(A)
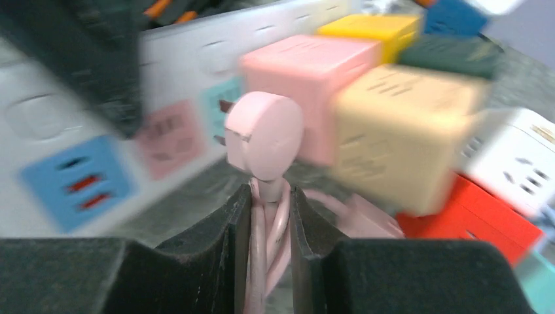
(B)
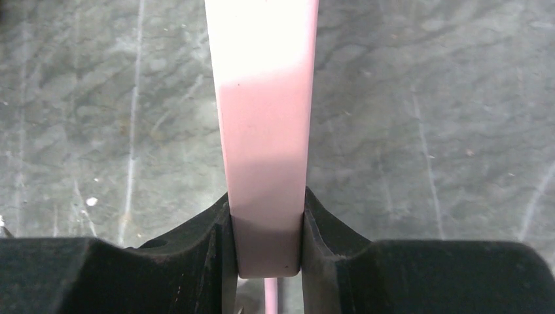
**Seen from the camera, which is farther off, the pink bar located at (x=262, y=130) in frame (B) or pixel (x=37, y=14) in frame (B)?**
pixel (x=37, y=14) in frame (B)

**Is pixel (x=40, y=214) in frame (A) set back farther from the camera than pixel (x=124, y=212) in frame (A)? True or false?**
False.

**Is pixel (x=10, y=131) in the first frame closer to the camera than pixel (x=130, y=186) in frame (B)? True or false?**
True.

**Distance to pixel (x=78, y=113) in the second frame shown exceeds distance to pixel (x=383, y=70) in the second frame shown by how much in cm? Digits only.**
3.2

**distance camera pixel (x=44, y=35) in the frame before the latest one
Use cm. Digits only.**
9.3

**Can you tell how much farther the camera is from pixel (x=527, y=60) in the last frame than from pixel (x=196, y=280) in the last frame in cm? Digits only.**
5.9

